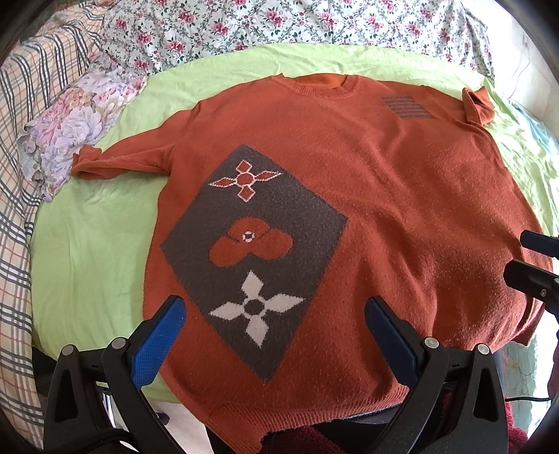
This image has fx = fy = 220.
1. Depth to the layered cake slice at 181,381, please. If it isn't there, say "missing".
missing
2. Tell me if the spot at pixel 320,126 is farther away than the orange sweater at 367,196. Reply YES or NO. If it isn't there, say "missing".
YES
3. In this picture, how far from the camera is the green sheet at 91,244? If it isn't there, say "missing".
Its depth is about 21 cm.
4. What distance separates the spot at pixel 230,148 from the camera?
The depth is 25 cm.
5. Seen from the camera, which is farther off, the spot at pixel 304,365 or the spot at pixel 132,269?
The spot at pixel 132,269.
